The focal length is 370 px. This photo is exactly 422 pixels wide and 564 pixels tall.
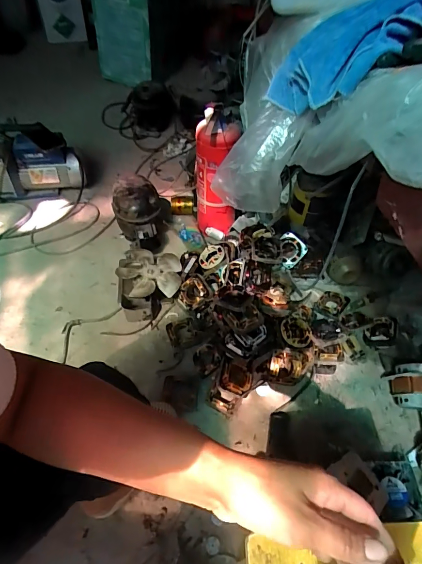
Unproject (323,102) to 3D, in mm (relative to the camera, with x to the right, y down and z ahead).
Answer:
(157, -251, 508)

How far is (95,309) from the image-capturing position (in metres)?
1.026

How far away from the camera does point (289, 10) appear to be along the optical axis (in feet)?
1.967

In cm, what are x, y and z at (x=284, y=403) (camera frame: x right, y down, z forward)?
(17.9, 29.4, 88.7)

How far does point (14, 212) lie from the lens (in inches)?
50.01

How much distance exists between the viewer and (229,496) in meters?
0.266

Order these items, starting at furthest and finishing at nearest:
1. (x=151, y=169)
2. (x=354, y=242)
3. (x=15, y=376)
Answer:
(x=151, y=169)
(x=354, y=242)
(x=15, y=376)

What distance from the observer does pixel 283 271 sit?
999mm

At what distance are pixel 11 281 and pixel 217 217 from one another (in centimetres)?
64.3

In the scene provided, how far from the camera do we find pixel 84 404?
0.317 meters

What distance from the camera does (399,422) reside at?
86.1 centimetres

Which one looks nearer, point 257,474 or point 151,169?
point 257,474

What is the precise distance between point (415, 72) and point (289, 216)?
2.899 ft

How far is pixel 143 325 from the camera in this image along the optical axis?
3.298 feet

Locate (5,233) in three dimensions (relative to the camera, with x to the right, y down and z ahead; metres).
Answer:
(-0.663, -0.157, 1.182)

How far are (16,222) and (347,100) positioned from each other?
1114 millimetres

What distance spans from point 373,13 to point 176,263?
732 millimetres

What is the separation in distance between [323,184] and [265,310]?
16.75 inches

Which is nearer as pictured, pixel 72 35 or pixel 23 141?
pixel 23 141

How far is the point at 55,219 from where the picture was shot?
1.276 metres

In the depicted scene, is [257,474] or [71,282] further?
[71,282]

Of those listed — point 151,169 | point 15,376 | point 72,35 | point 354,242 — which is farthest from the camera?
point 72,35

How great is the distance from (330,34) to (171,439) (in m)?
0.568
